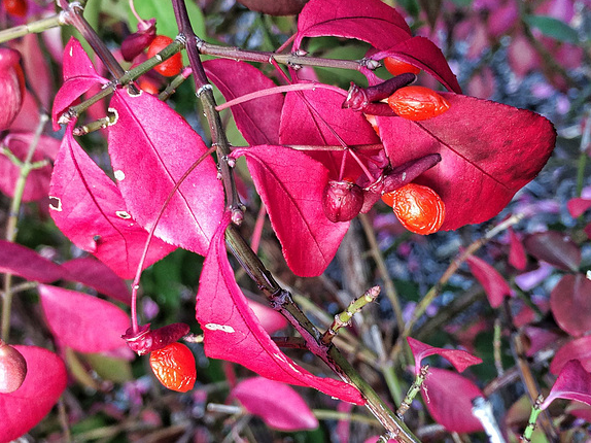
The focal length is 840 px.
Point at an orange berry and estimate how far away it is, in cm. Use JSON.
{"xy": [174, 367], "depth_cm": 12.7}
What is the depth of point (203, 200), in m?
0.128
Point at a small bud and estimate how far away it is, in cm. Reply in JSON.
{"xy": [342, 200], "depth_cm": 12.0}
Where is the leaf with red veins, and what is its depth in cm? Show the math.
Location: (247, 330)
Opposite edges: (202, 272), (358, 404)
Apparent size = √((358 - 202)² + (404 - 272)²) = 204 px
Real size ≈ 2.9 cm
Depth = focal length · real size / apparent size = 840 · 2.9 / 204 = 11.9 cm
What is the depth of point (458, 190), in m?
0.128
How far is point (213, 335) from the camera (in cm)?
11.9
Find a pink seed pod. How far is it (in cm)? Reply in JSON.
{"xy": [5, 368], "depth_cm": 13.3}
